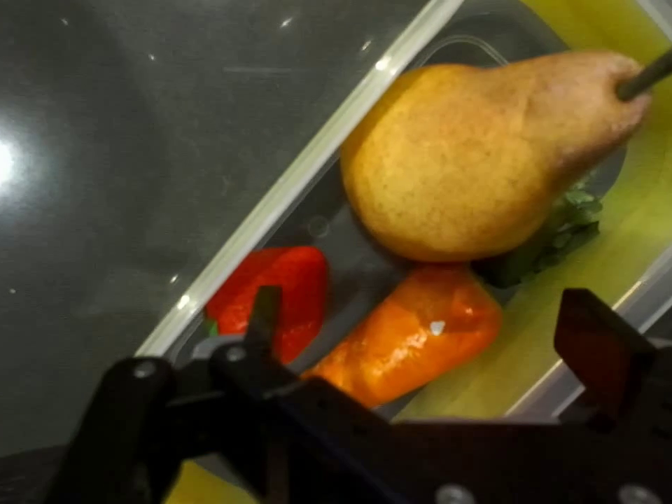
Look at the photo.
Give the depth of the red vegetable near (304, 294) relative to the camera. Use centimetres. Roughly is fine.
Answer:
20 cm
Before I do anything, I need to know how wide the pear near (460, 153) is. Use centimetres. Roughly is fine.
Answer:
5 cm
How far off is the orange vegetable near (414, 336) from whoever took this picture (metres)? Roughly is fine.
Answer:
0.19 m
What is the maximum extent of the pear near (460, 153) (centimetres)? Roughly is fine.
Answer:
8 cm
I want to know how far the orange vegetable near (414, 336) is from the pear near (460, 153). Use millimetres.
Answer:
73 mm
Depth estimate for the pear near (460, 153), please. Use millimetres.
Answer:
140 mm
